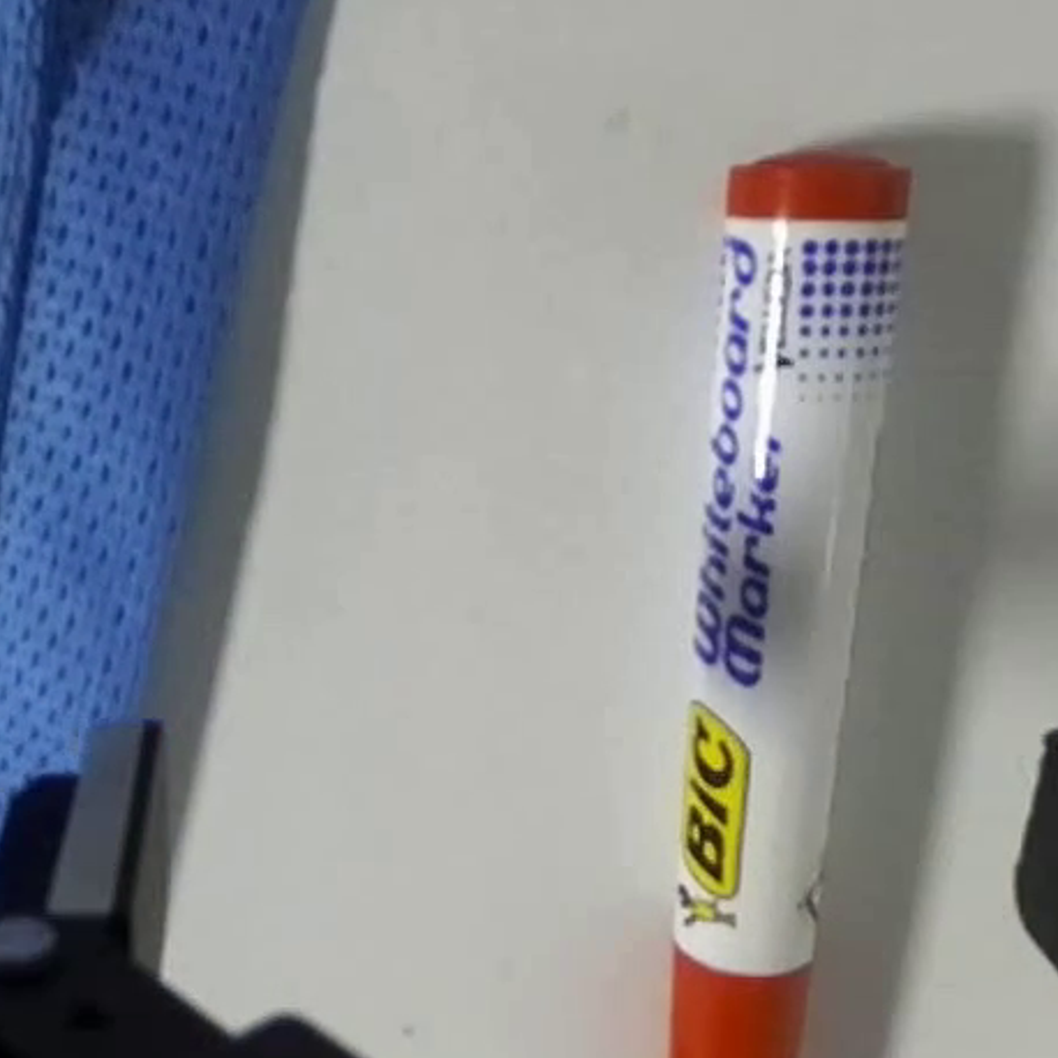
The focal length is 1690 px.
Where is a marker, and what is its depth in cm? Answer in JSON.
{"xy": [818, 204], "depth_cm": 18.7}
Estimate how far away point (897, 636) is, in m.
0.217
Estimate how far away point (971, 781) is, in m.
0.221
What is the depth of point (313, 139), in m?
0.212
